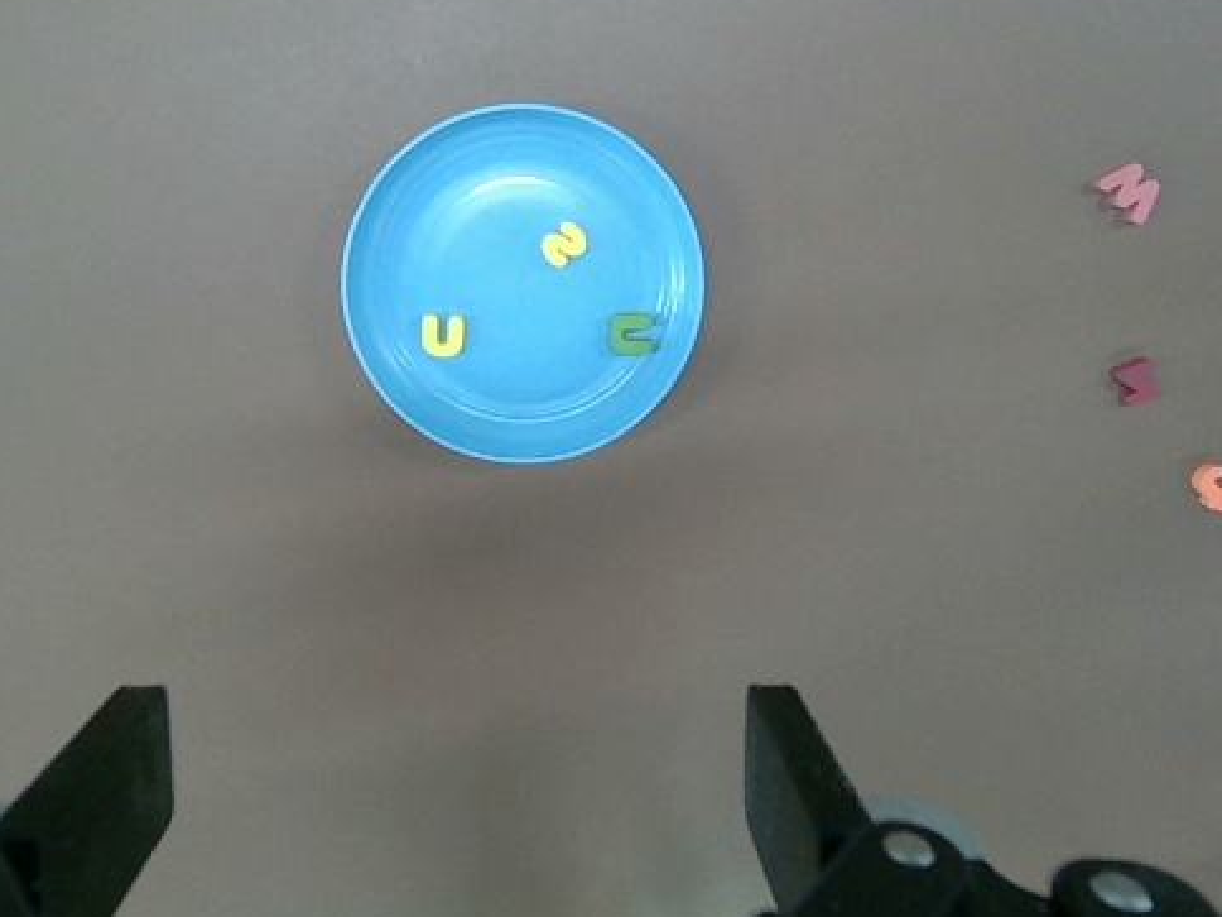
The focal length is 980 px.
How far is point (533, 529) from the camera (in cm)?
58.3
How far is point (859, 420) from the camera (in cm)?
57.4
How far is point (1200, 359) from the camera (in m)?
0.570
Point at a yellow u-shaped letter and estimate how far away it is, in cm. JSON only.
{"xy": [440, 344], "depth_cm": 55.4}
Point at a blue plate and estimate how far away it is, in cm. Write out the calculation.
Pixel: (523, 269)
Endpoints: (344, 282), (703, 282)
Apparent size = 703 - 344 = 359 px
Physical size ≈ 19.5 cm
Depth = focal length * physical size / apparent size = 980 * 19.5 / 359 = 53.2 cm
